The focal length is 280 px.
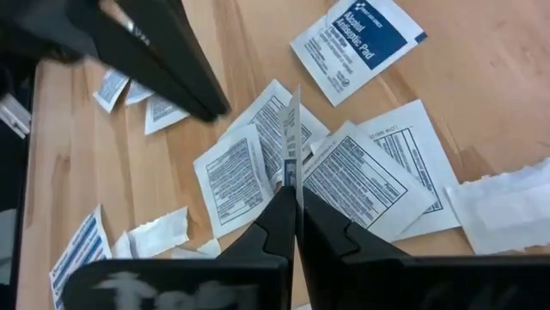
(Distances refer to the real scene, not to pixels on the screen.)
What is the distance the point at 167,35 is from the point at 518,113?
119 millimetres

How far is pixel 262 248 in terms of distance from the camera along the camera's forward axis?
0.203 feet

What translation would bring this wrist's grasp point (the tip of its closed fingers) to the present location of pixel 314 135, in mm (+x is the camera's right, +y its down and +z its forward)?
(9, -28, 26)

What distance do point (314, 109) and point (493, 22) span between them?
0.077 metres

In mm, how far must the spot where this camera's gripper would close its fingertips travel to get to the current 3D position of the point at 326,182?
23

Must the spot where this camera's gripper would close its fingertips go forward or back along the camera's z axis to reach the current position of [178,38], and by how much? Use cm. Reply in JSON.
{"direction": "back", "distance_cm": 2.6}

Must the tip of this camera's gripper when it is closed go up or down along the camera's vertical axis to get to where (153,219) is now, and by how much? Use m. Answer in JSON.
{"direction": "down", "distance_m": 0.024}

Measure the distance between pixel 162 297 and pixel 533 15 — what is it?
0.143 meters

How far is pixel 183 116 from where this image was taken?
0.189 m

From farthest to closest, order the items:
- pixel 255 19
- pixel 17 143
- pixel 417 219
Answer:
pixel 17 143, pixel 255 19, pixel 417 219

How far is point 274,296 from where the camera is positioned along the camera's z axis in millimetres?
36

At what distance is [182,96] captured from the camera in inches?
3.45

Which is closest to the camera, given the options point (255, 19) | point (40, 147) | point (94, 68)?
point (255, 19)

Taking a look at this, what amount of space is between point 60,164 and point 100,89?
0.291 ft

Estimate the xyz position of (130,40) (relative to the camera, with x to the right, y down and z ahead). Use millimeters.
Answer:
(-43, -34, 83)

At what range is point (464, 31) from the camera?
111mm

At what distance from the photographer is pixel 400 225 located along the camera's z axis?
0.351 feet

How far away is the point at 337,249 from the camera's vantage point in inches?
2.56

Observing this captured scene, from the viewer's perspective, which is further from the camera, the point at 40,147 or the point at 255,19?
the point at 40,147

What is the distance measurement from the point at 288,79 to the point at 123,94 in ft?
0.546

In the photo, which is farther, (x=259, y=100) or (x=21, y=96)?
(x=21, y=96)

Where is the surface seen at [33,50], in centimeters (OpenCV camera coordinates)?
(-8.5, -3.7, 9.8)

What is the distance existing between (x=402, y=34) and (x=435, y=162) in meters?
0.059

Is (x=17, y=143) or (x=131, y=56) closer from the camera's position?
(x=131, y=56)

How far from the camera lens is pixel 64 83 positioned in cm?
32.2

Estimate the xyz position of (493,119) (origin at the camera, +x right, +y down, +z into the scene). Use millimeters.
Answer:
(79, -13, 100)

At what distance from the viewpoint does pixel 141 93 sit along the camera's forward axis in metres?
0.219
